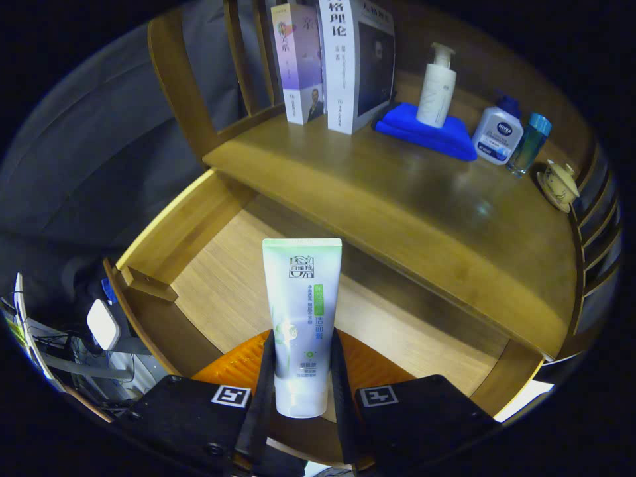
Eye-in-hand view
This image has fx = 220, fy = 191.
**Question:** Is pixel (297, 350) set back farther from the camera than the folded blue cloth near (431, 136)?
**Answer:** nope

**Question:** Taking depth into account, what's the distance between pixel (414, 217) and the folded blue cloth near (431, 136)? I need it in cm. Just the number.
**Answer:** 14.1

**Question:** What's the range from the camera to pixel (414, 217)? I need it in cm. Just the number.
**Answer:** 17.1

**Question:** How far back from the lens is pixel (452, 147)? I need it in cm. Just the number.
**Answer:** 20.3

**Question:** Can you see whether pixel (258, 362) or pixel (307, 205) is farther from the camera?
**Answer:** pixel (307, 205)

